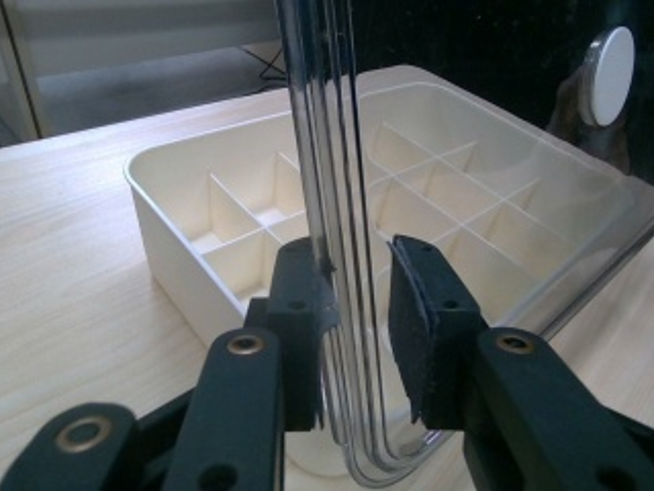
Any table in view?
Yes.
